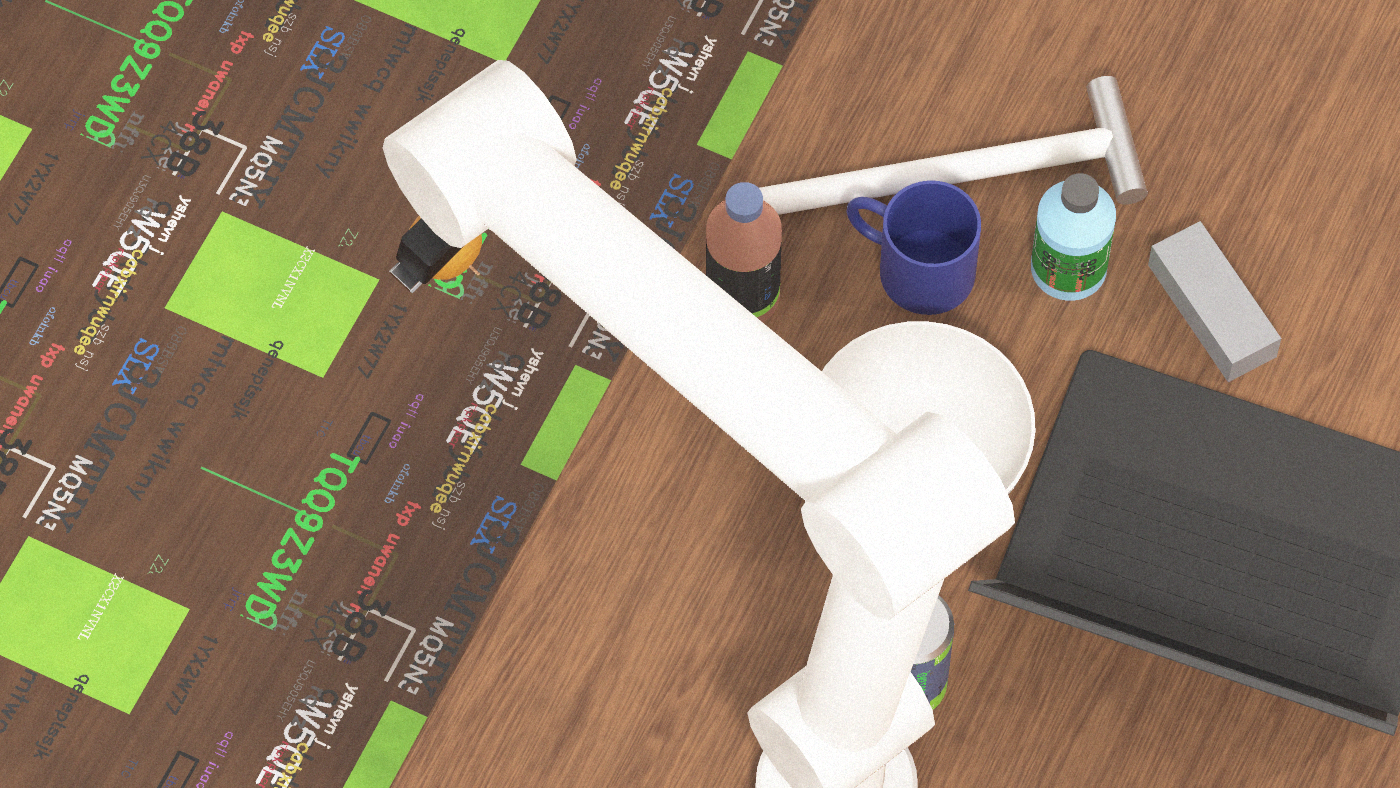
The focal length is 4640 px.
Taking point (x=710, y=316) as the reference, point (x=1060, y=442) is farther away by 59 cm.
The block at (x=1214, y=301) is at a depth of 381 cm.
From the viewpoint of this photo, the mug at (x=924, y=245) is 387 cm away.
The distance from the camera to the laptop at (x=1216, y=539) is 374 cm.
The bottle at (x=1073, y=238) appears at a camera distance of 376 cm.
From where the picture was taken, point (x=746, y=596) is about 373 cm away.
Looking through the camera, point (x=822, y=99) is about 393 cm away.
